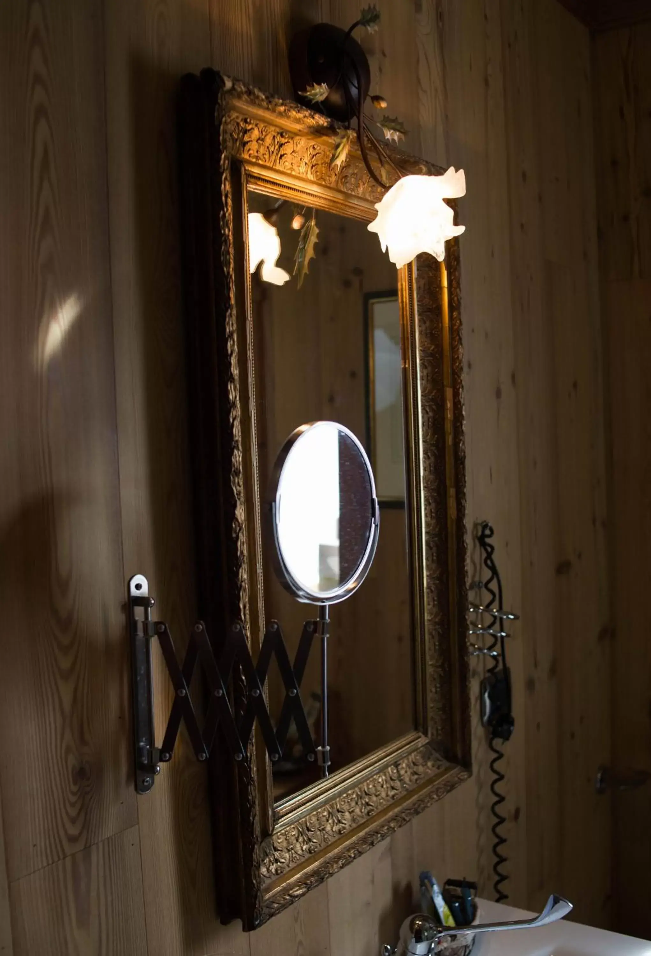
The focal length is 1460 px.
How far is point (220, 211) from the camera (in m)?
1.359
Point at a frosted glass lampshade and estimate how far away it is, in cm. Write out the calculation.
Pixel: (419, 216)
Endpoints: (383, 250), (461, 169)
Apparent size = sqrt((461 - 383)**2 + (250 - 169)**2) = 112 px
True size ~ 12.3 cm
Depth = focal length * true size / apparent size = 1460 * 12.3 / 112 = 160.3 cm
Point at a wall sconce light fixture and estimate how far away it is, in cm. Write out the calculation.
Pixel: (345, 100)
Endpoints: (311, 28), (441, 261)
Apparent size = sqrt((441 - 311)**2 + (261 - 28)**2) = 267 px
True size ~ 28.3 cm
Depth = focal length * true size / apparent size = 1460 * 28.3 / 267 = 154.7 cm
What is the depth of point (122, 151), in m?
1.319
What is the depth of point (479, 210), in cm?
191.6
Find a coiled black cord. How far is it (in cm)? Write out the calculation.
Pixel: (491, 670)
Endpoints: (486, 521), (500, 900)
Apparent size = sqrt((500 - 486)**2 + (900 - 521)**2) = 379 px
True size ~ 50.8 cm
Depth = focal length * true size / apparent size = 1460 * 50.8 / 379 = 195.7 cm
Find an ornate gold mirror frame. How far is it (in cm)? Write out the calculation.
Pixel: (231, 495)
Endpoints: (277, 99), (346, 862)
Apparent size = sqrt((346 - 277)**2 + (862 - 99)**2) = 766 px
True size ~ 76.4 cm
Depth = focal length * true size / apparent size = 1460 * 76.4 / 766 = 145.6 cm
